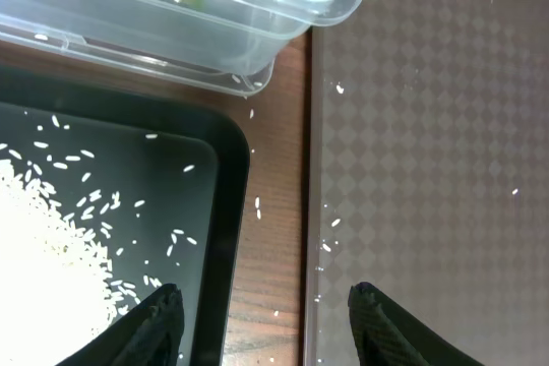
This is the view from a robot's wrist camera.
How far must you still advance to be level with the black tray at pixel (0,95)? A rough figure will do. 0.10 m
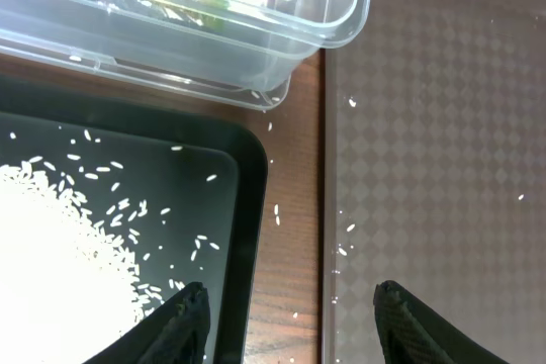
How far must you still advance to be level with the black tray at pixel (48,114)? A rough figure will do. 0.12 m
